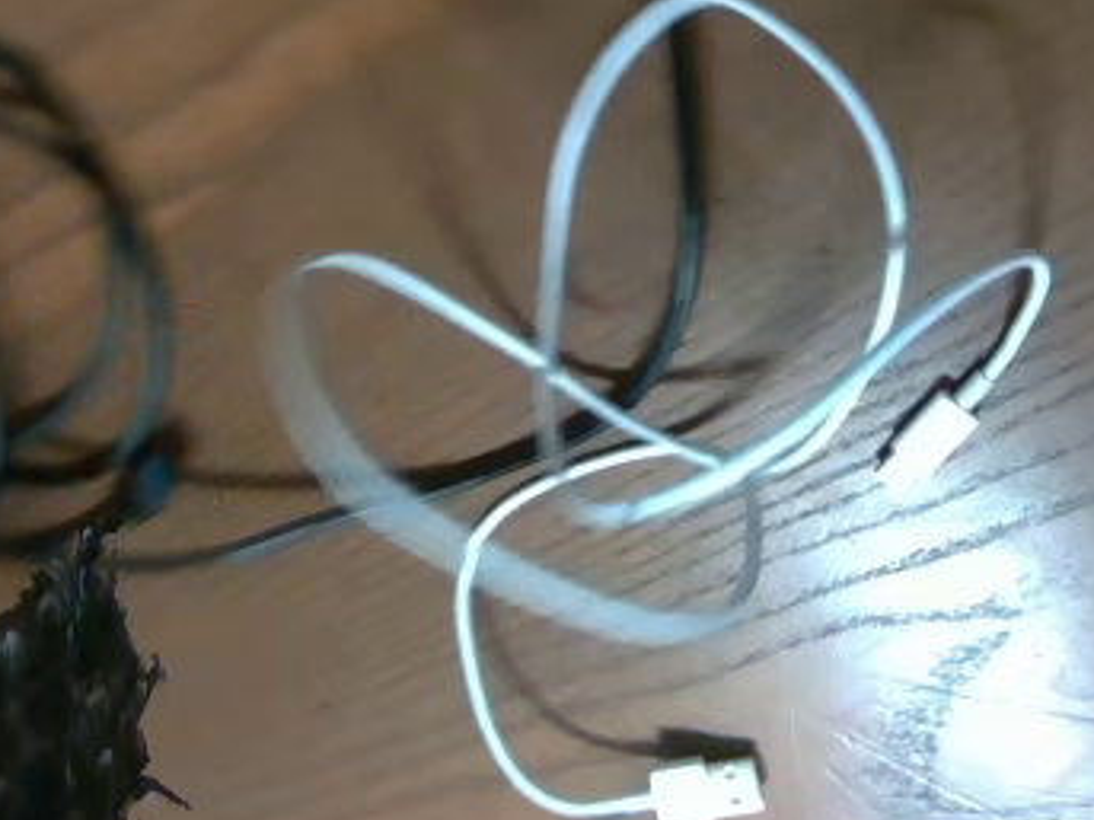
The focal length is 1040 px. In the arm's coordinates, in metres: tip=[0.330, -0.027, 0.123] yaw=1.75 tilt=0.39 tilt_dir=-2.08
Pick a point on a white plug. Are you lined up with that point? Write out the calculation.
White plug: at (696, 789)
Going straight down, the gripper lands at: (808, 313)
Gap right in the picture ≈ -0.022 m
Gap up in the picture ≈ -0.123 m
Picture right, in the arm's axes = (cos(yaw), sin(yaw)) = (cos(1.75), sin(1.75)) = (-0.178, 0.984)
Picture up, in the arm's axes = (-sin(yaw), cos(yaw)) = (-0.984, -0.178)
Move = gap right × picture right + gap up × picture up = -0.022 × (-0.178, 0.984) + (-0.123) × (-0.984, -0.178) = (0.125, 0.000) m
Goal = tip + move = (0.330, -0.027) + (0.125, 0.000) = (0.455, -0.027) m
Length of the move = √(0.125² + 0.000²) = 0.125 m
Lined up (within 0.02 m)? 0.125 ≥ 0.02, so no
